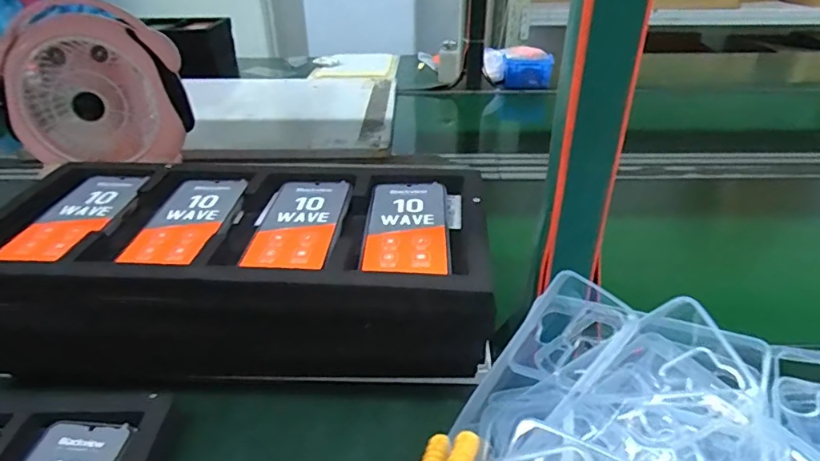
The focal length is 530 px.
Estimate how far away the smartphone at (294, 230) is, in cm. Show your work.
Edges: (239, 265), (349, 183)
Real size across the line of sight ≈ 13.6 cm
Size in pixels = √((349 − 239)² + (265 − 183)²) = 137 px
Distance from the camera = focal length × real size ÷ size in pixels = 530 × 13.6 ÷ 137 = 52.6 cm
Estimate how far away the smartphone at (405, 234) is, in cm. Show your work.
Edges: (404, 184), (404, 274)
Real size across the line of sight ≈ 8.7 cm
Size in pixels = 274 − 184 = 90 px
Distance from the camera = focal length × real size ÷ size in pixels = 530 × 8.7 ÷ 90 = 51.2 cm
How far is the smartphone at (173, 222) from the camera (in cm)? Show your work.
Edges: (115, 262), (247, 182)
Real size across the line of sight ≈ 15.6 cm
Size in pixels = √((247 − 115)² + (262 − 182)²) = 154 px
Distance from the camera = focal length × real size ÷ size in pixels = 530 × 15.6 ÷ 154 = 53.7 cm
